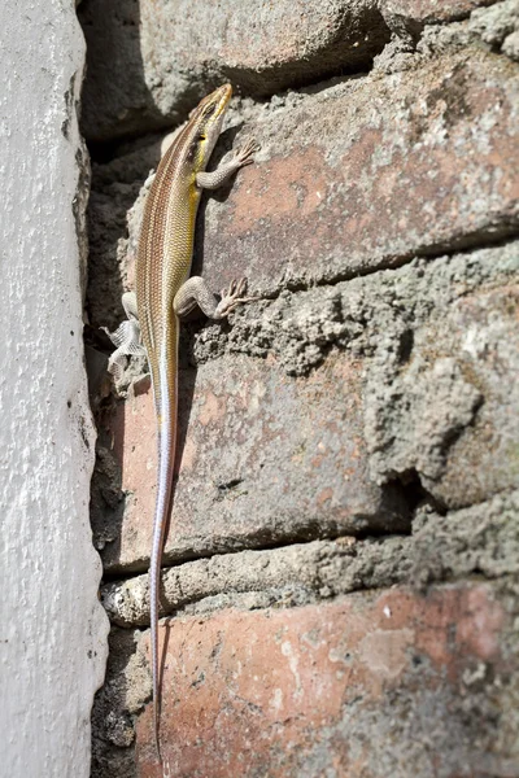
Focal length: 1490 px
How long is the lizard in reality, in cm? 20.0 centimeters
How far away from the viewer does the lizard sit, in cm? 44.4 centimeters
